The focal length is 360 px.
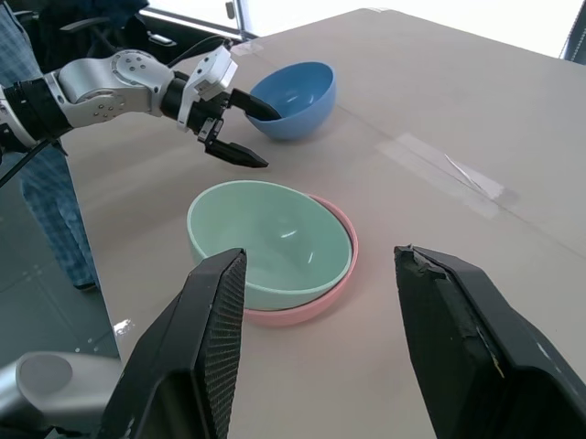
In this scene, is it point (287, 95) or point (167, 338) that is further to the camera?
point (287, 95)

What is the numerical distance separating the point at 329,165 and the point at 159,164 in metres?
0.226

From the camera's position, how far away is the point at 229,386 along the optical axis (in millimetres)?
73

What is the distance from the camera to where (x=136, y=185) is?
45.7cm

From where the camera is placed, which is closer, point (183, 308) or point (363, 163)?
point (183, 308)

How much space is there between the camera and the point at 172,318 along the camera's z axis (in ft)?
0.219

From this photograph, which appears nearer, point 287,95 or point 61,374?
point 61,374

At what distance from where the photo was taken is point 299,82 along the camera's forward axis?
518 millimetres

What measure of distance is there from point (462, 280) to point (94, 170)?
1.681 ft

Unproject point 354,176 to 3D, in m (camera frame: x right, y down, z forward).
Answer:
(0.082, -0.055, 0.447)

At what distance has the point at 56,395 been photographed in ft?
1.264

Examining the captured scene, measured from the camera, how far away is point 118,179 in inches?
18.39

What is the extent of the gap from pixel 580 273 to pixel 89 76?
519 mm

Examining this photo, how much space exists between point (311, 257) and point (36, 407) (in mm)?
326

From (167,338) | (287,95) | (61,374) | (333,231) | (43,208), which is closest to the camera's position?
(167,338)

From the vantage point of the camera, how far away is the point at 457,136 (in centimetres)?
49.1

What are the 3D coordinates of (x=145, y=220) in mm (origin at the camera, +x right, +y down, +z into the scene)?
(-164, 0, 414)

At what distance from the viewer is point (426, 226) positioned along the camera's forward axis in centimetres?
37.9

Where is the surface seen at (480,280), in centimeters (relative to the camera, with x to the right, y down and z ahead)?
(3.9, 1.2, 7.3)

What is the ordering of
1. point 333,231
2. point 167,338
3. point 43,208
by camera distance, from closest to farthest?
point 167,338
point 333,231
point 43,208

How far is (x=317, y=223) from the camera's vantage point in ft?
1.061

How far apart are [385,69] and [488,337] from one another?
2.244 feet

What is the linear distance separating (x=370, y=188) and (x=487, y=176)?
141 millimetres
